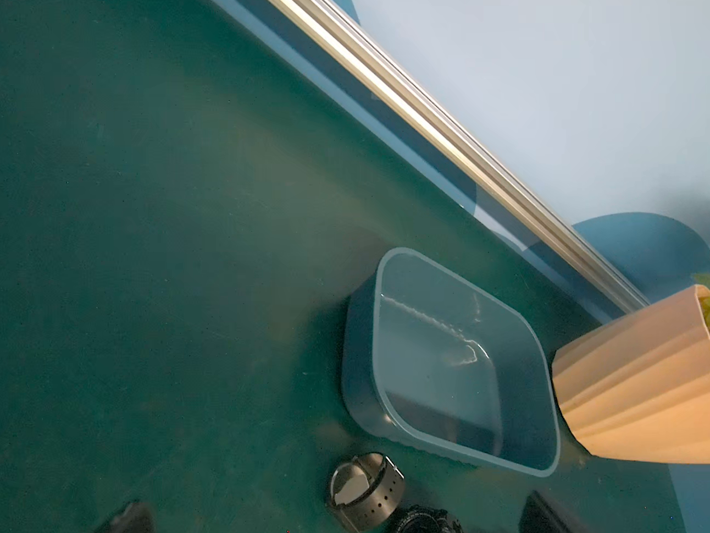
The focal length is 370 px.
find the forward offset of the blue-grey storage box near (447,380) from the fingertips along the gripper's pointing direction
Approx. 238 mm.

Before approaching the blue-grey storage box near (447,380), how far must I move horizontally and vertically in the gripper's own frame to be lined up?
Right: 115 mm, down: 175 mm.

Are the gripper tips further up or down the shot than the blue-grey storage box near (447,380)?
Down.

